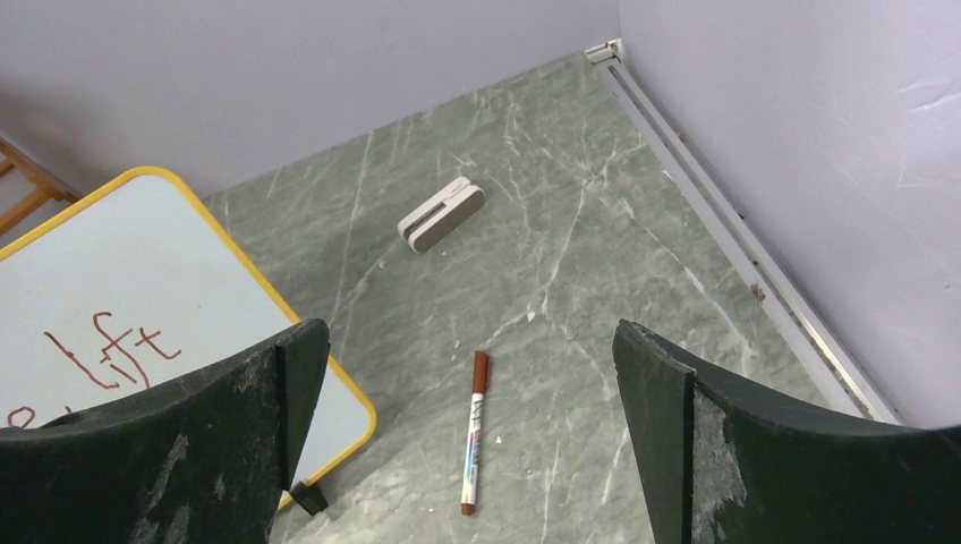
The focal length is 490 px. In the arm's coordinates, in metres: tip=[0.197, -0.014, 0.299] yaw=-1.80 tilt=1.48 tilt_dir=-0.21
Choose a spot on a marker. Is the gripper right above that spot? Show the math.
Marker: pixel (482, 362)
Where the gripper would land: (575, 503)
Offset right in the image ≈ -0.074 m
Offset up in the image ≈ 0.124 m
Image right, in the arm's axes = (cos(yaw), sin(yaw)) = (cos(-1.80), sin(-1.80)) = (-0.227, -0.974)
Image up, in the arm's axes = (-sin(yaw), cos(yaw)) = (0.974, -0.227)
Move = offset right × image right + offset up × image up = -0.074 × (-0.227, -0.974) + 0.124 × (0.974, -0.227) = (0.138, 0.044) m
New position = tip + move = (0.197, -0.014) + (0.138, 0.044) = (0.335, 0.030) m
Length of the move = √(0.138² + 0.044²) = 0.145 m
Lined up (within 0.02 m)? 0.145 ≥ 0.02, so no
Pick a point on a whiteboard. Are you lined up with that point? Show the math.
Whiteboard: pixel (138, 297)
Where the gripper would land: (575, 503)
Offset right in the image ≈ -0.290 m
Offset up in the image ≈ 0.119 m
Image right, in the arm's axes = (cos(yaw), sin(yaw)) = (cos(-1.80), sin(-1.80)) = (-0.227, -0.974)
Image up, in the arm's axes = (-sin(yaw), cos(yaw)) = (0.974, -0.227)
Move = offset right × image right + offset up × image up = -0.290 × (-0.227, -0.974) + 0.119 × (0.974, -0.227) = (0.182, 0.255) m
New position = tip + move = (0.197, -0.014) + (0.182, 0.255) = (0.379, 0.241) m
Length of the move = √(0.182² + 0.255²) = 0.313 m
Lined up (within 0.02 m)? 0.313 ≥ 0.02, so no
